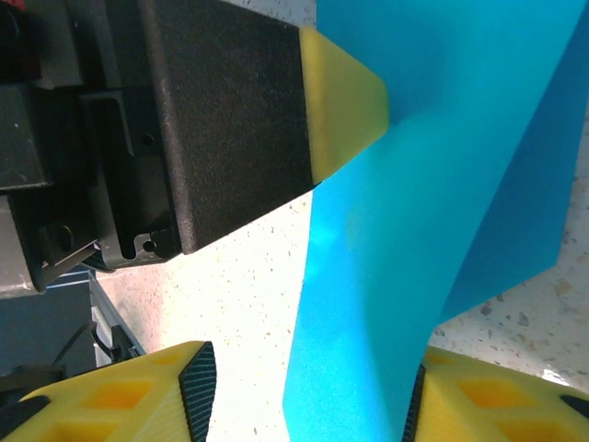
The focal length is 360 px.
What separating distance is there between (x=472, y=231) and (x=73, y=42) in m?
0.11

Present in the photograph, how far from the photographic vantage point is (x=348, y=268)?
14.3 centimetres

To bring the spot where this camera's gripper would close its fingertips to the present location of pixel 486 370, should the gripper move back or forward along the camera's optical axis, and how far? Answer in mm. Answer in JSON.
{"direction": "back", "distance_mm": 22}

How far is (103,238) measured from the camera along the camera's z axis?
8.9 cm

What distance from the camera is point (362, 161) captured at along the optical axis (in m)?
0.13

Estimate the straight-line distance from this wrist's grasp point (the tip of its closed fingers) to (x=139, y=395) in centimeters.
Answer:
4.0

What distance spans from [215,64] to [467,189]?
2.97 inches

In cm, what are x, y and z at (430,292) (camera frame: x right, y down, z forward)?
(4.3, 2.2, 11.6)

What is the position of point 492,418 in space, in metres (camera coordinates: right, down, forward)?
(0.031, 0.031, 0.056)

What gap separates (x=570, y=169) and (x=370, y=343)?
0.09 m

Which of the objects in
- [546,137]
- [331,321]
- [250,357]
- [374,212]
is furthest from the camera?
[250,357]

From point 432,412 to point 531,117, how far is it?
0.241 feet

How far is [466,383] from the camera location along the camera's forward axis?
68mm

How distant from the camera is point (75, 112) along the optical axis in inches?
3.14

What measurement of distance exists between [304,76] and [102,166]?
52 mm

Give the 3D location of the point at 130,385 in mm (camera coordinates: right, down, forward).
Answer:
(-32, 31, 70)

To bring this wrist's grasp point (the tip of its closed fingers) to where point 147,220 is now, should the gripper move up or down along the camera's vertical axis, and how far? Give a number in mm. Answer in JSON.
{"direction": "up", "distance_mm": 36}

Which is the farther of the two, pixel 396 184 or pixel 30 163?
pixel 396 184

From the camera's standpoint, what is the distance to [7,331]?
61.2 cm

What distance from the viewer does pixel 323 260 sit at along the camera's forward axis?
0.506ft

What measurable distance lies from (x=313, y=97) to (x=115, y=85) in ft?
0.14

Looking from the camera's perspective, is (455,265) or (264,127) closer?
(264,127)

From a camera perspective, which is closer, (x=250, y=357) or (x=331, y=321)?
(x=331, y=321)

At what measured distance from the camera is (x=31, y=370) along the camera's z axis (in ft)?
1.20

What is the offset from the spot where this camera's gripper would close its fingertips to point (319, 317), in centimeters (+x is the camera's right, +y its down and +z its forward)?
(0.9, 0.6, 6.6)

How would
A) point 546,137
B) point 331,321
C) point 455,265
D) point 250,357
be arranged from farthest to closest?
1. point 250,357
2. point 331,321
3. point 455,265
4. point 546,137

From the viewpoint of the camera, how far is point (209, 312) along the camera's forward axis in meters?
0.26
